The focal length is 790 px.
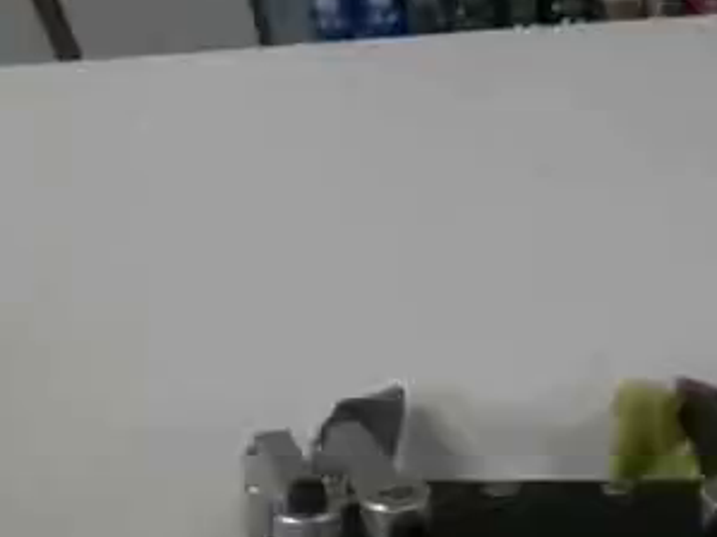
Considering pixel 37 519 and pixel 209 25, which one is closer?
pixel 37 519

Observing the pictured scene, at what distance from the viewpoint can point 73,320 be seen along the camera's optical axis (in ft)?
1.03

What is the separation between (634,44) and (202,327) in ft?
0.89

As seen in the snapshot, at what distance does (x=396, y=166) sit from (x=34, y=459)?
17.8cm

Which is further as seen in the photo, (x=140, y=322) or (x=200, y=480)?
(x=140, y=322)

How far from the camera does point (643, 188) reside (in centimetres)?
31.2

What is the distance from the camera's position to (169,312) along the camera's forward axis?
1.004 feet

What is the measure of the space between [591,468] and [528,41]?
10.90 inches

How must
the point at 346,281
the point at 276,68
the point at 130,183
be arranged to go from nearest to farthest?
the point at 346,281, the point at 130,183, the point at 276,68

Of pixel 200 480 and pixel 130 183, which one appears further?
pixel 130 183

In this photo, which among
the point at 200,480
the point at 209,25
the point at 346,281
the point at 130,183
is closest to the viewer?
the point at 200,480

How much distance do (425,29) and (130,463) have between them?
0.97m

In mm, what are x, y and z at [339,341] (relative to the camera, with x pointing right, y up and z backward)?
(-5, -25, -278)

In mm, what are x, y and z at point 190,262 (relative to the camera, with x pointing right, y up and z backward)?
(-65, 3, -328)

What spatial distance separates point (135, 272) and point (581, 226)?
0.577 feet

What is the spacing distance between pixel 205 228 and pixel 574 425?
180mm

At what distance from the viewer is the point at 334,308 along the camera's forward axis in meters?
0.29

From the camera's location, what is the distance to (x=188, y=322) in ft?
0.99

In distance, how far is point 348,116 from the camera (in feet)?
1.30

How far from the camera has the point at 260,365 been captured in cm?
27.7

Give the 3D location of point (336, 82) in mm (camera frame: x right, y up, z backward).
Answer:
(-11, 100, -427)

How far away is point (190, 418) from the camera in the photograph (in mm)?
266

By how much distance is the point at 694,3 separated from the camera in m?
1.06
